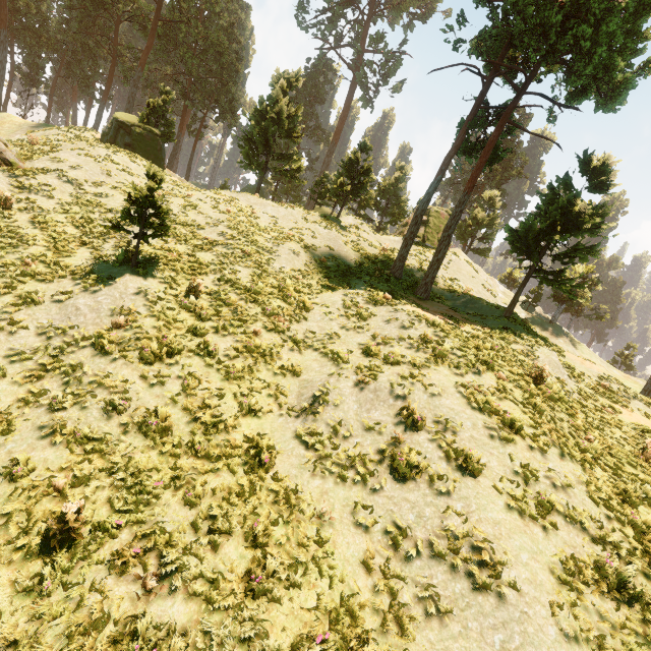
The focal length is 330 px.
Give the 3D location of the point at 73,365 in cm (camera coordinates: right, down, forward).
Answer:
(-669, 107, 865)

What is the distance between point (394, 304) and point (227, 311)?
708 cm

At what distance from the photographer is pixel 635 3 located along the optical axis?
51.3ft

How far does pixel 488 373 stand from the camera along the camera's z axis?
34.8ft

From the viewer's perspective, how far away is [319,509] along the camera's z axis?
6727 millimetres

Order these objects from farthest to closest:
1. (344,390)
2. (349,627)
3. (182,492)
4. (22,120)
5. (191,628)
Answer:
(22,120) → (344,390) → (182,492) → (349,627) → (191,628)

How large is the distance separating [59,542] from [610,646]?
9.32m

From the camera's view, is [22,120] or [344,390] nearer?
[344,390]

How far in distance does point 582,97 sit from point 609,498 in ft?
63.4

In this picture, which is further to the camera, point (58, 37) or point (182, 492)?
point (58, 37)

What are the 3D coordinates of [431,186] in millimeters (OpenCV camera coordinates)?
(6251, -8165, 19141)

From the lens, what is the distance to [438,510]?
671 centimetres

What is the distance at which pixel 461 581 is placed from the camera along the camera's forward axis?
19.0 feet

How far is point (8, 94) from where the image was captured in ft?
146

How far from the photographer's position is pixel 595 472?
8.39m

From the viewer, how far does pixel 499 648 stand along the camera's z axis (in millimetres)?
5105

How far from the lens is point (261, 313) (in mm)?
12148

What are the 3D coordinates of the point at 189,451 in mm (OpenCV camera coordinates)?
(-3072, 2842, 7363)

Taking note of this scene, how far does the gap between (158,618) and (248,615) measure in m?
1.31

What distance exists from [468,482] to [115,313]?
1118 centimetres

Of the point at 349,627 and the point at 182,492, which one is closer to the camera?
the point at 349,627

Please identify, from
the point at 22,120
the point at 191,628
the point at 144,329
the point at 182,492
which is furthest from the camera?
the point at 22,120

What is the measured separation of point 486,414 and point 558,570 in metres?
3.50
